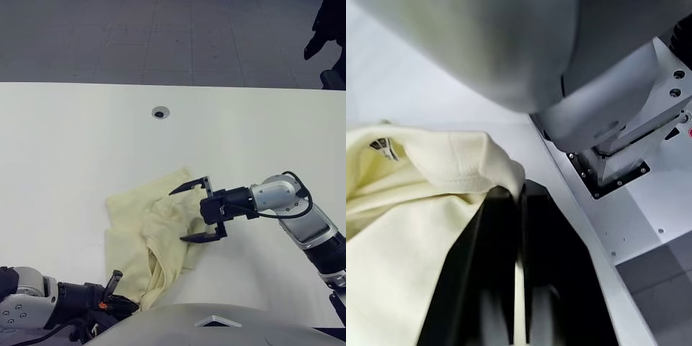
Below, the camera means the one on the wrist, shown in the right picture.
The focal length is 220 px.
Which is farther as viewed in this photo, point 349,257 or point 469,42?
point 349,257

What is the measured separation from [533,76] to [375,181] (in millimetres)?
116

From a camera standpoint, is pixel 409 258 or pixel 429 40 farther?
pixel 409 258

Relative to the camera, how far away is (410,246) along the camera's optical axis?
0.115 m

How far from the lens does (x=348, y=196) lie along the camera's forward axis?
0.142 metres

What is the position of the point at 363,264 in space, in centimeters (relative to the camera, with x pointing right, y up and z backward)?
(-8.5, -5.1, -12.4)

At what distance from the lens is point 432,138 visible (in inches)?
3.52

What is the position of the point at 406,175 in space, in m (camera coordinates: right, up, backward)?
(-0.061, -0.002, -0.125)

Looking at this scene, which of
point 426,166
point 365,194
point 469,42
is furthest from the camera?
point 365,194

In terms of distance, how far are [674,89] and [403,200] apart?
0.799ft

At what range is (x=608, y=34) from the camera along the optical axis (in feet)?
0.218

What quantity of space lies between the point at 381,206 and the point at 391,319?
0.059m

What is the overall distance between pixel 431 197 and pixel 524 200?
0.208ft

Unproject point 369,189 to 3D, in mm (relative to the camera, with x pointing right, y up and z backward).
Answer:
(-88, -10, -136)

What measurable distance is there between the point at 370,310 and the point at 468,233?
0.098m

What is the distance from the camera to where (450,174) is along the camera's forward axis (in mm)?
92

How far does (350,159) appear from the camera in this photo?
0.426ft

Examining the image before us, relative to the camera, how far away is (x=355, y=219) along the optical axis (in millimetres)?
138

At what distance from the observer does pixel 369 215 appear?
0.133 metres

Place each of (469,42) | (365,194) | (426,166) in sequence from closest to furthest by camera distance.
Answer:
1. (469,42)
2. (426,166)
3. (365,194)

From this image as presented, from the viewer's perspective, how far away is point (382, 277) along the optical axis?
118 mm

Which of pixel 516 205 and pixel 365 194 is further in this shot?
pixel 365 194

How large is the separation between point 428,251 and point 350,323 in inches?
2.60
